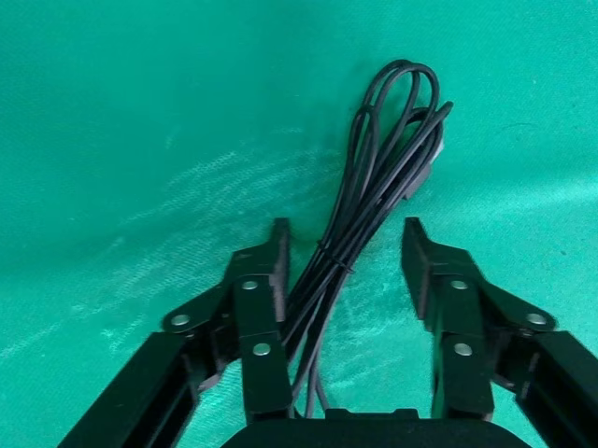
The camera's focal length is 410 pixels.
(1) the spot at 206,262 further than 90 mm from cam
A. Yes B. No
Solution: A.
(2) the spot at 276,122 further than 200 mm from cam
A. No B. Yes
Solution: A.
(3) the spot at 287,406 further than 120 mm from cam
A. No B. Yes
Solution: A.
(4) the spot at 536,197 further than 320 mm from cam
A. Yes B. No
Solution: B.
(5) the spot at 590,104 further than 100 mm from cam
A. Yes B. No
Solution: A.
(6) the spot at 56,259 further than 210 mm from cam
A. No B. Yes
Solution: A.
